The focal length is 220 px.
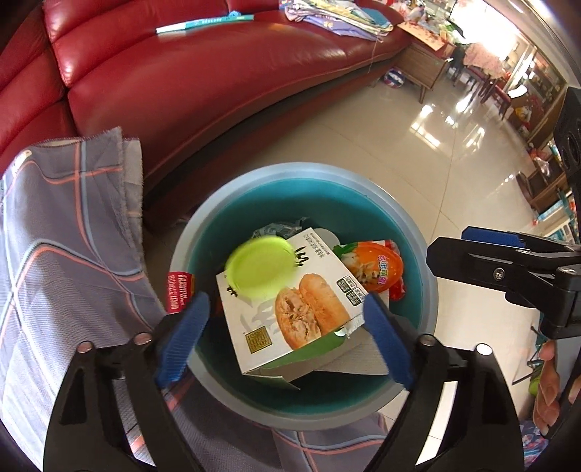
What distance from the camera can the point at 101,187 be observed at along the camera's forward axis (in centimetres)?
22.7

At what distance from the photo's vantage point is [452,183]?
34.46 inches

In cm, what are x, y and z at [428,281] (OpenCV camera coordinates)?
(13.6, 4.2, 17.6)

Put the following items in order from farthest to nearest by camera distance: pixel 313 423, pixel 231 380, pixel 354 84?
pixel 354 84, pixel 231 380, pixel 313 423

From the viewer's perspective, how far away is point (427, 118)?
110.5cm

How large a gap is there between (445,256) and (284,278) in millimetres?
110

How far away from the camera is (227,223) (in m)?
0.201

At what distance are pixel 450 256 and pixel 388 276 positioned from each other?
0.109m

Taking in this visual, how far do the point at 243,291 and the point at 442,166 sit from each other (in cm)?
121.1

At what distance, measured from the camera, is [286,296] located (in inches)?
5.86

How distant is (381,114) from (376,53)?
41.2 centimetres

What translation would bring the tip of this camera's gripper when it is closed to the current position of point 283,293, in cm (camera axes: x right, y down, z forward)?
(0.0, 0.5, 2.1)

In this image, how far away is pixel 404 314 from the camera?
194 millimetres

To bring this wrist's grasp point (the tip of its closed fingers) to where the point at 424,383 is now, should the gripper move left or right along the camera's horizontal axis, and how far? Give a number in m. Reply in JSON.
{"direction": "right", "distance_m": 0.041}

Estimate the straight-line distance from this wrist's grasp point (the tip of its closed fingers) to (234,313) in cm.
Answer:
4.6

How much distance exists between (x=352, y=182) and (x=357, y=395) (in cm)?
19.6

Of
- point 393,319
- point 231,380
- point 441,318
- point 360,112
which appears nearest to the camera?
point 393,319

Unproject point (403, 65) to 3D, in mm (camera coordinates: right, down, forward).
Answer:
(827, -1186, 1042)

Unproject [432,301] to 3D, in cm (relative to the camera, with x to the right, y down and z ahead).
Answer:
(13.7, 6.0, 16.7)

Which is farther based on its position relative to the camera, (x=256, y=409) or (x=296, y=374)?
(x=296, y=374)

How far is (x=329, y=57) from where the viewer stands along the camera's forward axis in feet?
1.535

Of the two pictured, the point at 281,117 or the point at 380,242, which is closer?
the point at 380,242

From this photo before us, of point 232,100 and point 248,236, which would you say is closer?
point 248,236

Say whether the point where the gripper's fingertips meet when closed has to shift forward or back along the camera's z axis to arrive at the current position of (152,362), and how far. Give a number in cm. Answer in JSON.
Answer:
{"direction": "back", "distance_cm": 7.1}

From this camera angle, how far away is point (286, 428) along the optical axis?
0.114m

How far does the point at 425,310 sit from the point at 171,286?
0.216 metres

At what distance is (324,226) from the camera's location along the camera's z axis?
0.922 ft
